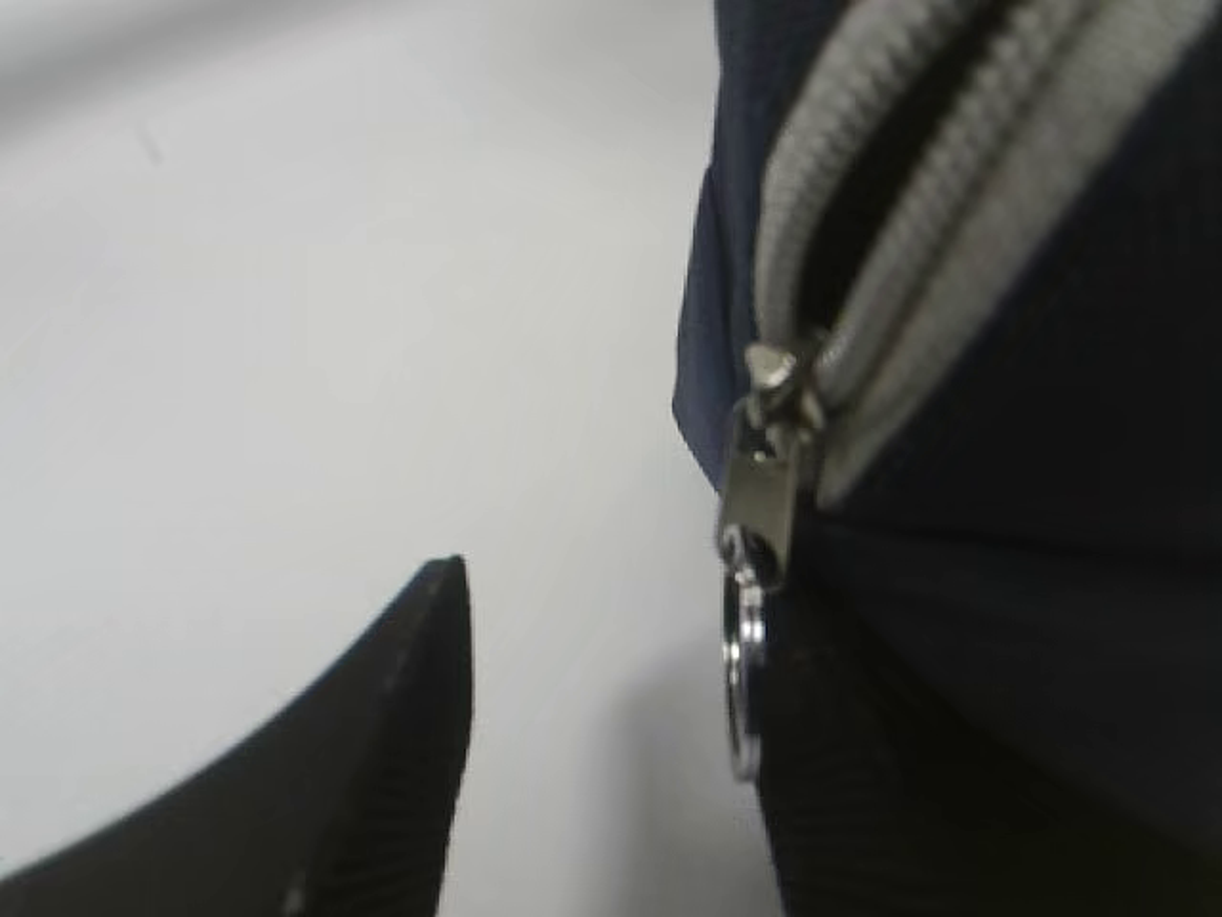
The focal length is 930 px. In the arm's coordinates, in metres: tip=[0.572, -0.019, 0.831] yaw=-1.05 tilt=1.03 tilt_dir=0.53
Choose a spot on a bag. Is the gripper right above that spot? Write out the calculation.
Bag: at (951, 316)
Where the gripper would land: (605, 765)
Gap right in the image ≈ 0.025 m
Gap up in the image ≈ -0.002 m
Image right, in the arm's axes = (cos(yaw), sin(yaw)) = (cos(-1.05), sin(-1.05)) = (0.498, -0.867)
Image up, in the arm's axes = (-sin(yaw), cos(yaw)) = (0.867, 0.498)
Move = gap right × image right + gap up × image up = 0.025 × (0.498, -0.867) + (-0.002) × (0.867, 0.498) = (0.011, -0.023) m
Goal = tip + move = (0.572, -0.019) + (0.011, -0.023) = (0.583, -0.042) m
Length of the move = √(0.011² + (-0.023)²) = 0.025 m
Lined up (within 0.02 m)? 0.025 ≥ 0.02, so no
